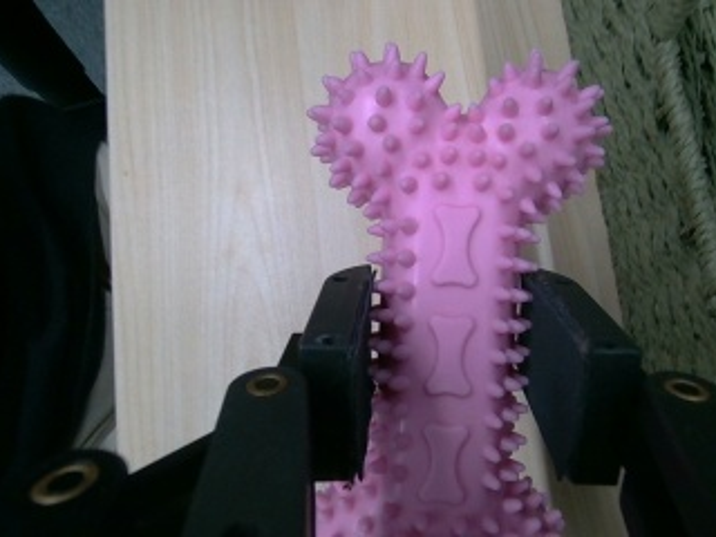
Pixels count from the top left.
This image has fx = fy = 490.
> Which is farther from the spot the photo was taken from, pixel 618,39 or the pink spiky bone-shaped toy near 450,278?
pixel 618,39
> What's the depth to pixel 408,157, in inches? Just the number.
3.3
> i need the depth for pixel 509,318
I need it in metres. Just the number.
0.082
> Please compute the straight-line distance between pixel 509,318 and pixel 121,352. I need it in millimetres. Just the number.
216
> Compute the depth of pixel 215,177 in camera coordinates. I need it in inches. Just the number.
9.9
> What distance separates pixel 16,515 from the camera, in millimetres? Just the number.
51
